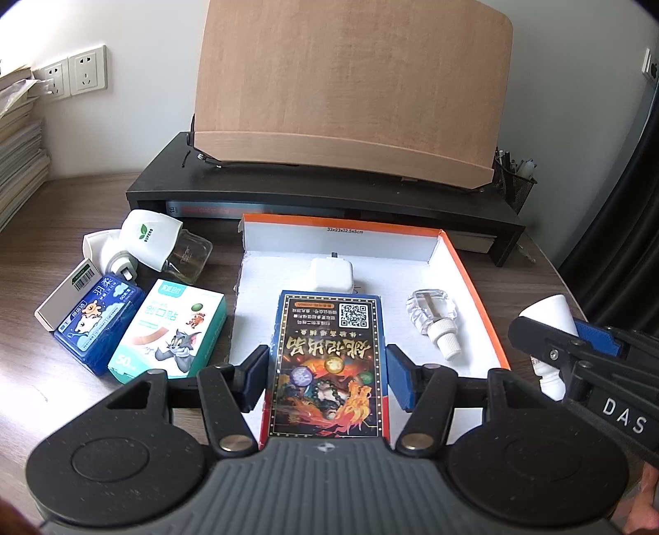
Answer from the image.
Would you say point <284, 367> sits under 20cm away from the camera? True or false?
True
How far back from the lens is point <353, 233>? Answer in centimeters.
33.9cm
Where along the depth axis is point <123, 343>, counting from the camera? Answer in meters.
0.206m
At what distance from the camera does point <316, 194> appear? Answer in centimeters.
31.0cm
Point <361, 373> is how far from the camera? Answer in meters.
0.139m
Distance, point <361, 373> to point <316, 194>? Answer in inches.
8.6in
